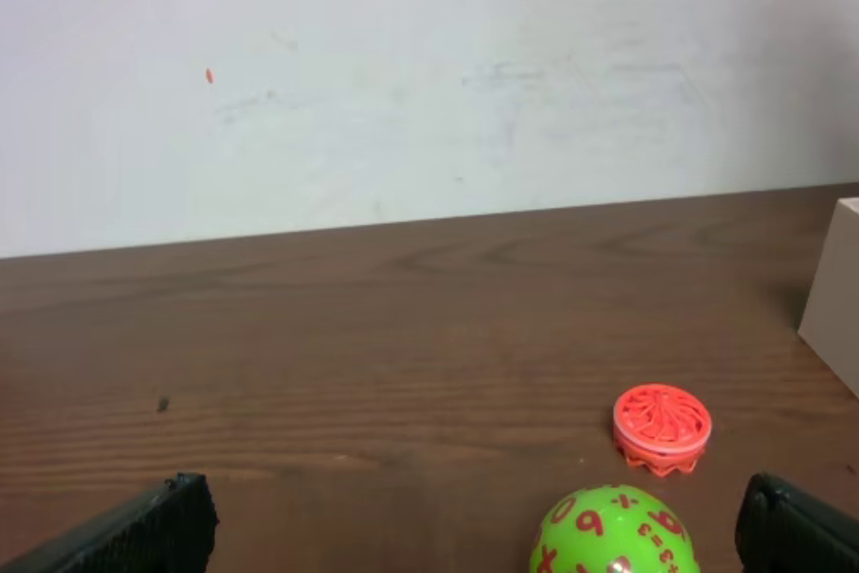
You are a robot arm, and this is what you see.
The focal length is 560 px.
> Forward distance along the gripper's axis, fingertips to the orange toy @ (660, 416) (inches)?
7.0 inches more.
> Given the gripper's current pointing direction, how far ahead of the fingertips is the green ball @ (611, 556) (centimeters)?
Approximately 6.7 centimeters.
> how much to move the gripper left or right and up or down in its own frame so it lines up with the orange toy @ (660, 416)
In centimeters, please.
It's 10.8 centimeters right and 11.7 centimeters down in the gripper's frame.
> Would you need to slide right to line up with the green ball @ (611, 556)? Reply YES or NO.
YES
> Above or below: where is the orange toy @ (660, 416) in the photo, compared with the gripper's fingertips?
The orange toy @ (660, 416) appears above the gripper's fingertips in the photo.
